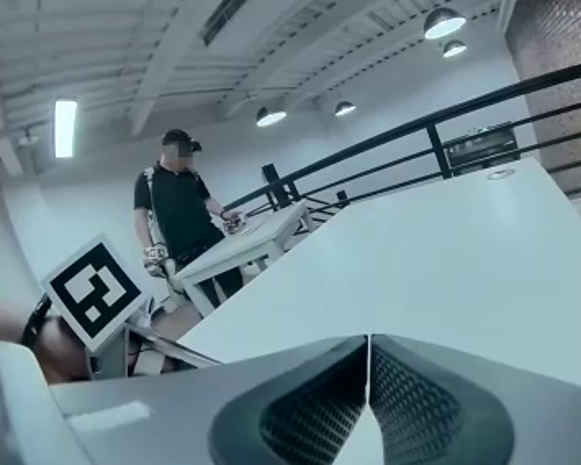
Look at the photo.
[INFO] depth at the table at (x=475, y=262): 22.6 centimeters
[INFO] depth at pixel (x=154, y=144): 394.7 centimeters
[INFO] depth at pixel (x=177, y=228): 161.1 centimeters
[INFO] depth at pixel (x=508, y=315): 14.3 centimeters
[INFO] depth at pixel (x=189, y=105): 424.3 centimeters
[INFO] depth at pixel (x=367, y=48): 386.5 centimeters
